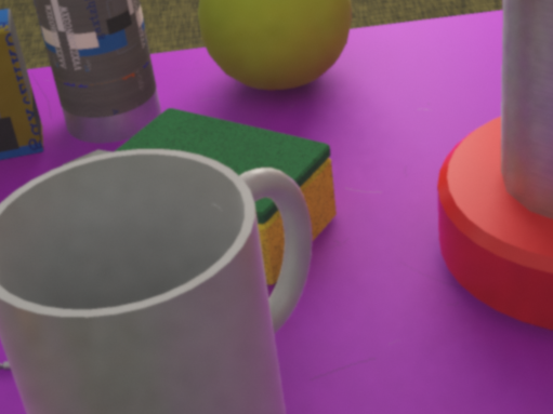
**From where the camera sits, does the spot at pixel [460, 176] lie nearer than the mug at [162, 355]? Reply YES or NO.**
NO

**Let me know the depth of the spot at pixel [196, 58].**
62.4 centimetres

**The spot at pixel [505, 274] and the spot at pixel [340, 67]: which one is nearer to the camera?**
the spot at pixel [505, 274]

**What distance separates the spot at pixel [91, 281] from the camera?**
37.7 centimetres

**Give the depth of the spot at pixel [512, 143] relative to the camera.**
40.9 centimetres

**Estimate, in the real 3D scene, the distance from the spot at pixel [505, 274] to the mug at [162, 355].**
15.5 centimetres

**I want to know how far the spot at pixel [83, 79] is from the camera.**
53.7 centimetres

